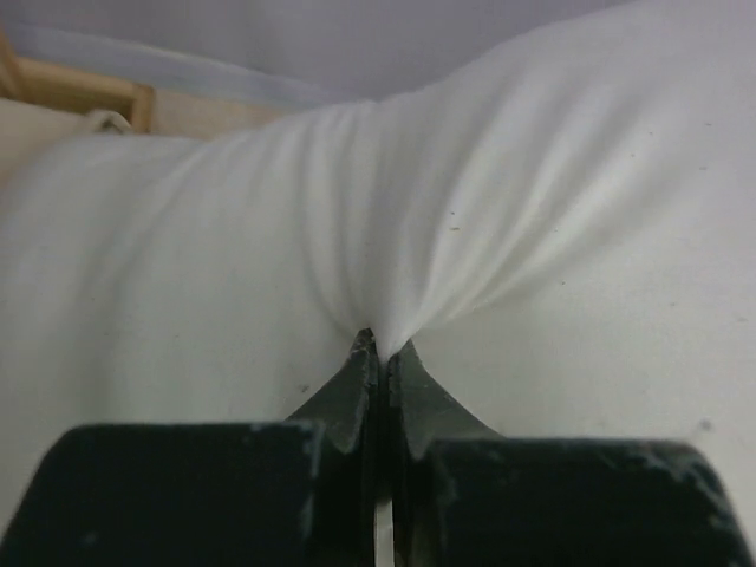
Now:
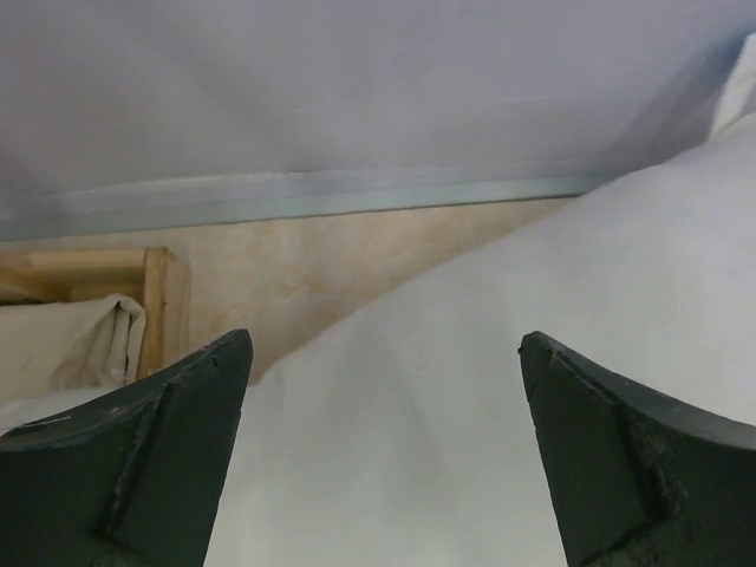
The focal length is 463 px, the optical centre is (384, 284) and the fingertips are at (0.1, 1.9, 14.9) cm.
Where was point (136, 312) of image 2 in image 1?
[125, 128]
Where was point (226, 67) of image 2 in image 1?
out of view
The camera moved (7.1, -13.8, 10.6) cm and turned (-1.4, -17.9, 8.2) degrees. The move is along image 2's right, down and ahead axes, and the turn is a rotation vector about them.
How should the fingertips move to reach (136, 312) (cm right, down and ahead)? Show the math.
Same point in image 1: (125, 128)
Lens distortion: small
Without the rotation = (125, 128) rotated by (1.4, 17.9, -8.2) degrees = (272, 159)
Parallax in y = 159 − 312 = -153 px
Pixels from centre = 159 − 284 = -125 px
Depth = (focal length × move down − pixels from centre × move ahead) ÷ parallax = (463 × (-13.8) − (-125) × 10.6) ÷ (-153) = (-6389.4 − (-1325)) ÷ (-153) = -5064.4 ÷ (-153) = 33.1 cm
Right of the camera ≈ -17.9 cm
Down from the camera ≈ 2.0 cm
From the fingertips = (right, down, depth) − fingertips = (-17.9, 2.0, 33.1) − (0.1, 1.9, 14.9) = (-18.0, 0.1, 18.2) cm
If I closed now, would that point be between the fingertips? no
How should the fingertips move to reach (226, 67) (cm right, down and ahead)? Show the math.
Same point in image 1: out of view, so can't triangulate
Depth ≈ 29.9 cm
Right of the camera = (x − centre x) × depth ÷ focal length = (226 − 384) × 29.9 ÷ 463 = -10.2 cm
Down from the camera = (y − centre y) × depth ÷ focal length = (67 − 284) × 29.9 ÷ 463 = -14.0 cm
From the fingertips = (right, down, depth) − fingertips = (-10.2, -14.0, 29.9) − (0.1, 1.9, 14.9) = (-10.3, -15.9, 15.0) cm
If I closed now, would that point be between the fingertips? no
